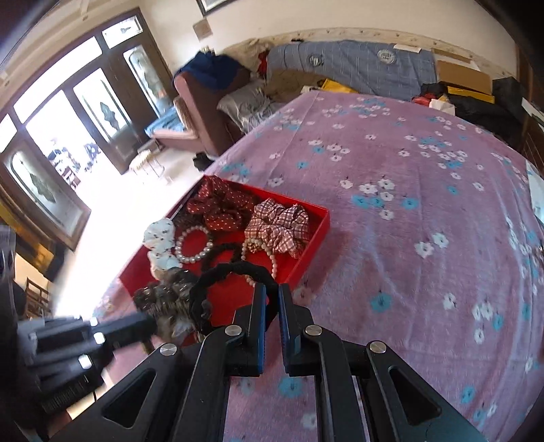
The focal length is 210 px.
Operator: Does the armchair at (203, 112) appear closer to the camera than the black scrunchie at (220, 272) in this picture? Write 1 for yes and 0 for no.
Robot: 0
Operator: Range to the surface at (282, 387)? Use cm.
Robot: I'd estimate 17.1 cm.
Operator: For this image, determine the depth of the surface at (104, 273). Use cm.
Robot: I'd estimate 149.4 cm.
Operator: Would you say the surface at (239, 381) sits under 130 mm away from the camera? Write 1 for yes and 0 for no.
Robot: 0
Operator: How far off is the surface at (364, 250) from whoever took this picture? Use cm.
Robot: Approximately 23.4 cm.
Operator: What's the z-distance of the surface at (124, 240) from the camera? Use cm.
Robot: It's 166.3 cm away.
